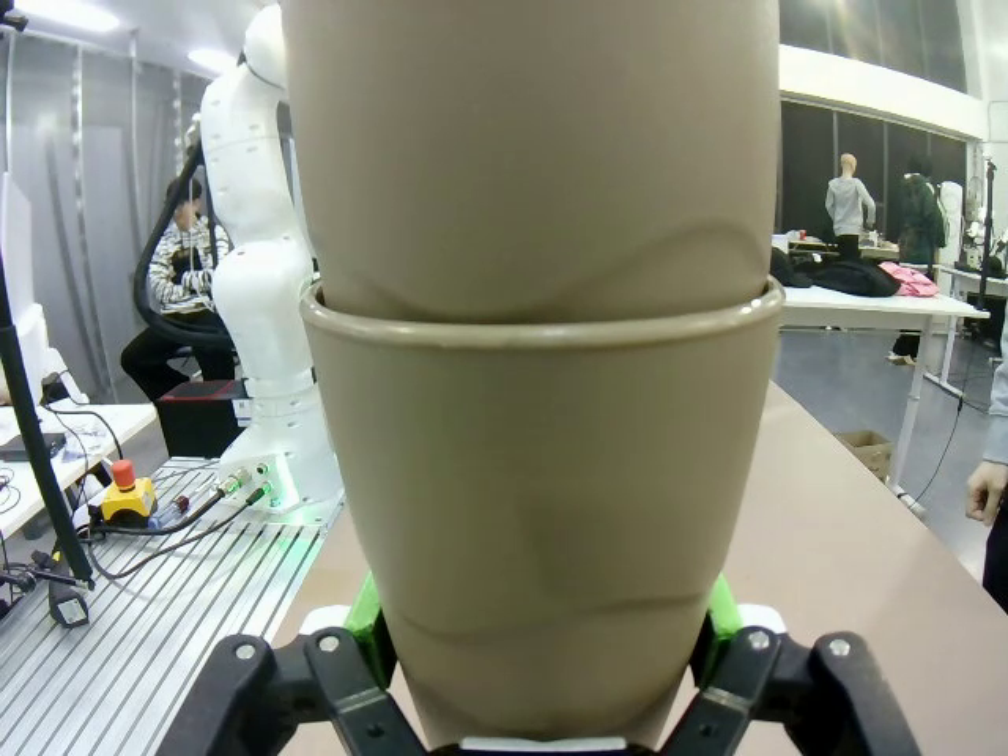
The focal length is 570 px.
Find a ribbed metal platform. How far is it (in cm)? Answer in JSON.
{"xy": [100, 689], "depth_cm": 45.3}
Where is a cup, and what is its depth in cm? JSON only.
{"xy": [544, 476], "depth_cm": 6.6}
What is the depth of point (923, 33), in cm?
451.5
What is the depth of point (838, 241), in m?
5.033
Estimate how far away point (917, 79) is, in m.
5.003
